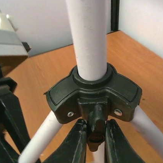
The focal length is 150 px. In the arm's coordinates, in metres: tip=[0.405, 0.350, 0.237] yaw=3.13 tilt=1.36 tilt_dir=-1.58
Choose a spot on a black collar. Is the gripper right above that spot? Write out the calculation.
Black collar: at (94, 93)
Spot straight below the gripper: (96, 125)
Offset right in the image ≈ -0.001 m
Offset up in the image ≈ 0.010 m
Image right, in the arm's axes = (cos(yaw), sin(yaw)) = (cos(3.13), sin(3.13)) = (-1.000, 0.012)
Image up, in the arm's axes = (-sin(yaw), cos(yaw)) = (-0.012, -1.000)
Move = offset right × image right + offset up × image up = -0.001 × (-1.000, 0.012) + 0.010 × (-0.012, -1.000) = (0.001, -0.010) m
Target = tip + move = (0.405, 0.350) + (0.001, -0.010) = (0.406, 0.340) m
Distance to move = √(0.001² + (-0.010)²) = 0.010 m
Lined up (within 0.02 m)? 0.010 < 0.02, so yes
